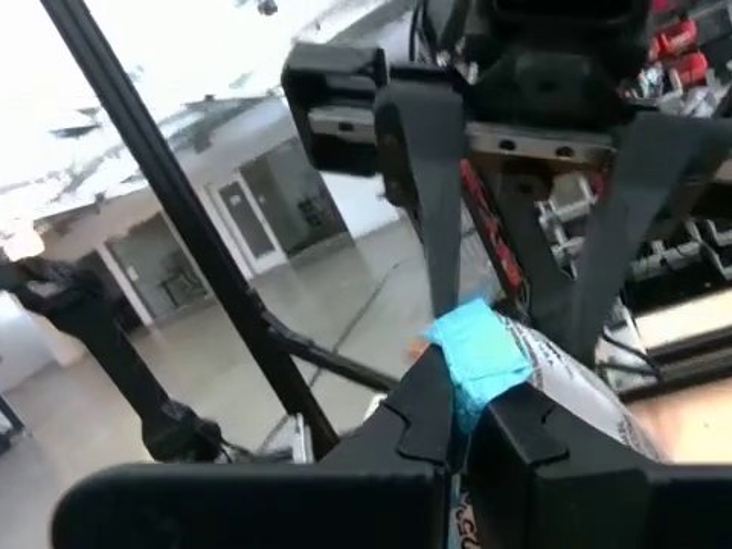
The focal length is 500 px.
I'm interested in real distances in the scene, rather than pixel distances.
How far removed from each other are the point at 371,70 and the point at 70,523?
0.162 m

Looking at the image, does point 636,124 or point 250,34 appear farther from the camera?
point 250,34

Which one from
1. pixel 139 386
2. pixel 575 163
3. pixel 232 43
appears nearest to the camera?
pixel 575 163

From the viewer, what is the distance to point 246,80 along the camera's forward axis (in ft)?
15.599

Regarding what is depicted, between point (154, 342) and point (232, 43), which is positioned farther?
point (154, 342)

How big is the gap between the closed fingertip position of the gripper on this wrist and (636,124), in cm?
9.8

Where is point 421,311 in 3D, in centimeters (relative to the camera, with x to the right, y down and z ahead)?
(40.0, 26.6, 348.5)

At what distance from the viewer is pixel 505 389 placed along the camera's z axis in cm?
7.7

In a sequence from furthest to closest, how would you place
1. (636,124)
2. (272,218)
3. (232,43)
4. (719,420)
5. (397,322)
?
(272,218)
(232,43)
(397,322)
(719,420)
(636,124)

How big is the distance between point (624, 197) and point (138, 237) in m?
5.413

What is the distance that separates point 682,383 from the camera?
20.36 inches

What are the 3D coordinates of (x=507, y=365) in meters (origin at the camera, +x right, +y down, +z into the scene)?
(0.025, 0.016, 0.085)

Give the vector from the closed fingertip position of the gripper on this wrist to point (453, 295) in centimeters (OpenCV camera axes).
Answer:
(0.7, -1.3, 3.6)

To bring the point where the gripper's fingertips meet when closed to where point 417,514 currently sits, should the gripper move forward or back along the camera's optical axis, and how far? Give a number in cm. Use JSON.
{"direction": "back", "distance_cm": 7.3}

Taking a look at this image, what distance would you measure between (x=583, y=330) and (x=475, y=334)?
0.191 feet

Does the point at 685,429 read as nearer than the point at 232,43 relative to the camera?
Yes

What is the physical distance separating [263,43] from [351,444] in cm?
521.4

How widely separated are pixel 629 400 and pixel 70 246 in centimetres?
542.9

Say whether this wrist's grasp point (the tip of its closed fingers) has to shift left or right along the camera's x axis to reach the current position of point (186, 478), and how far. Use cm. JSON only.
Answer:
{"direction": "left", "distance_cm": 3.1}

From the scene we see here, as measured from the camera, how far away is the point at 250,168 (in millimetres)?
5085

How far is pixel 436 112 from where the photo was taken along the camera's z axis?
0.157 m

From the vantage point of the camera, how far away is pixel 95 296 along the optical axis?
75.4cm

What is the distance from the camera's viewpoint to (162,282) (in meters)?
5.126

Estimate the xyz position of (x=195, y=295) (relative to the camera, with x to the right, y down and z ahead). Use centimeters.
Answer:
(-172.7, 21.2, 517.2)

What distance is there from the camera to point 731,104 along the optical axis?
0.496 ft

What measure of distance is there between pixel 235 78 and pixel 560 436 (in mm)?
5142

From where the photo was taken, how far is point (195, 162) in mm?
5040
